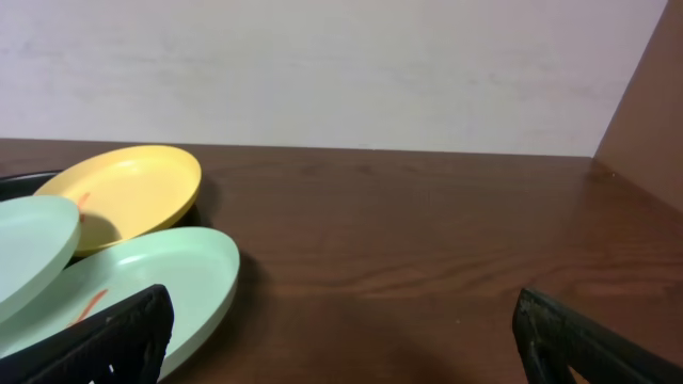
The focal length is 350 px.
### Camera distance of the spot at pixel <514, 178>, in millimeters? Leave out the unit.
568

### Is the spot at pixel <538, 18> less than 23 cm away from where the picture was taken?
No.

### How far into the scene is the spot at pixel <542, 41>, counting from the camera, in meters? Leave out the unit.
0.572

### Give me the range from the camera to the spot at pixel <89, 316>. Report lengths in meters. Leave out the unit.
0.271

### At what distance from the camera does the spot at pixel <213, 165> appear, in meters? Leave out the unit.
0.543

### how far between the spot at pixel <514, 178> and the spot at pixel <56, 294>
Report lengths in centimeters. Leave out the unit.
60.6

